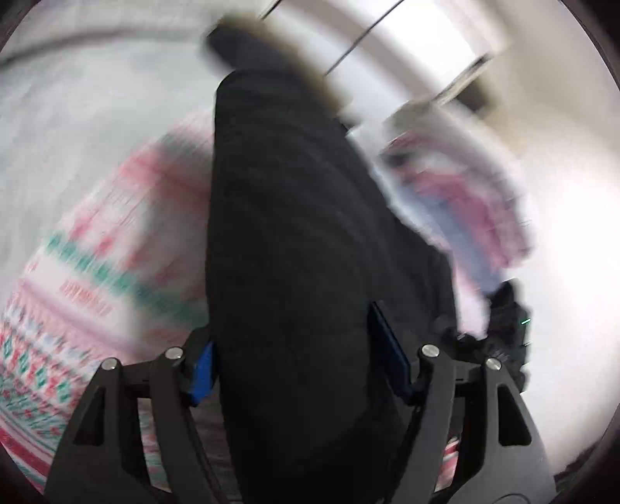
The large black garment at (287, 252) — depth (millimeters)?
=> 96
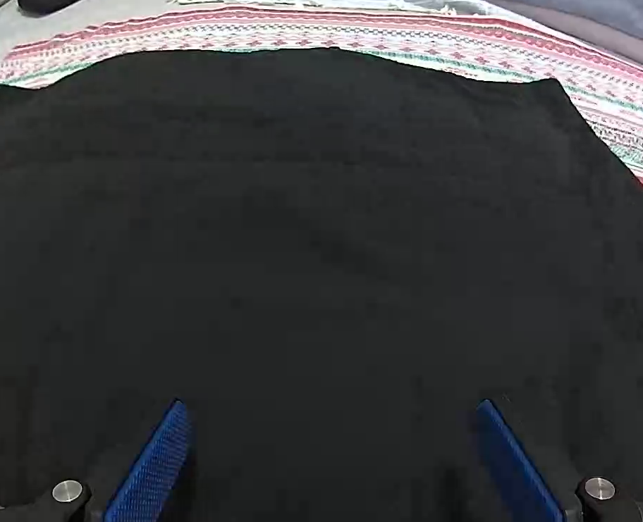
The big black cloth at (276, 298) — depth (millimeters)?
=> 197
